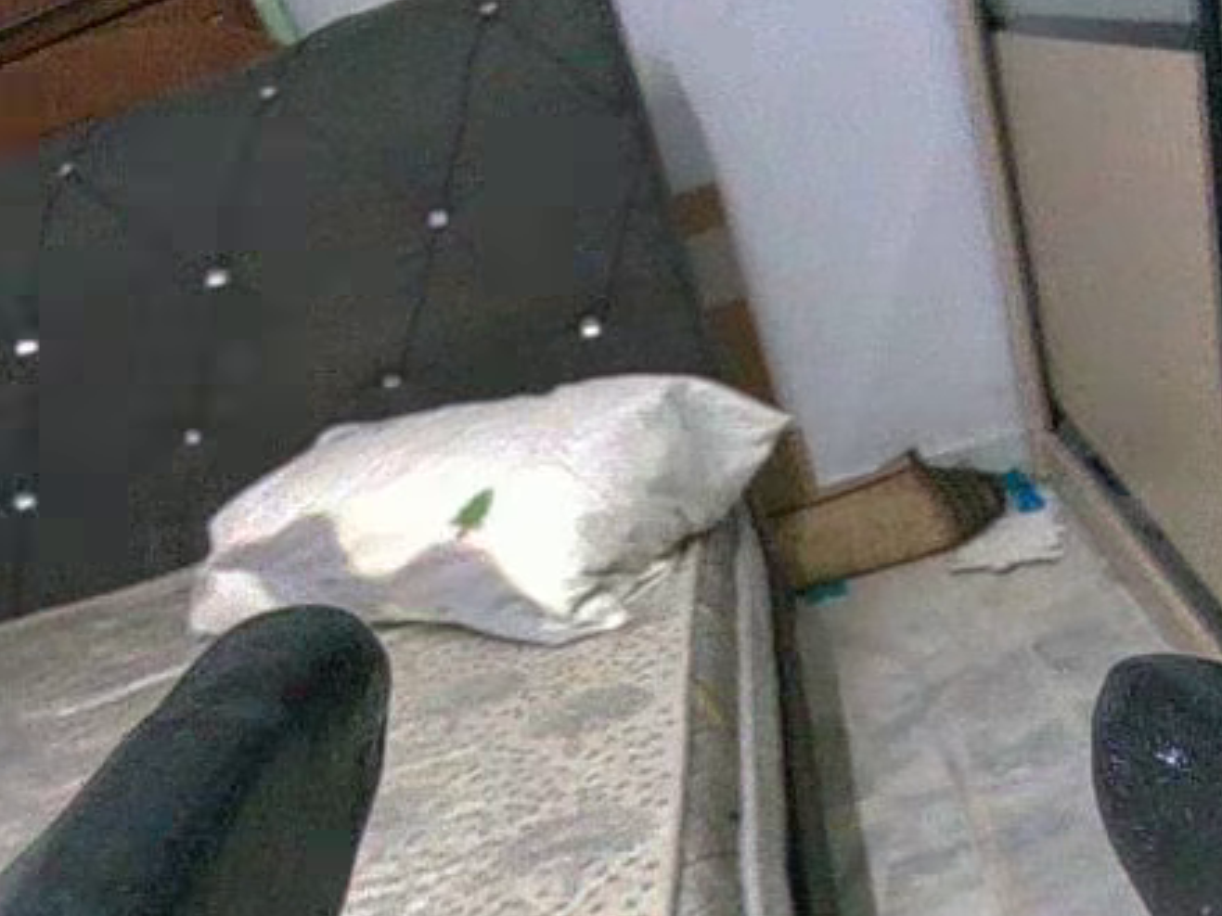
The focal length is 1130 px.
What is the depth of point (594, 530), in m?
1.020
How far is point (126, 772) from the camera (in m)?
0.072
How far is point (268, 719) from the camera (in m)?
0.079
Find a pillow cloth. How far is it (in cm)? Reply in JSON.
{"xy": [516, 516], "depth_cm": 103.0}
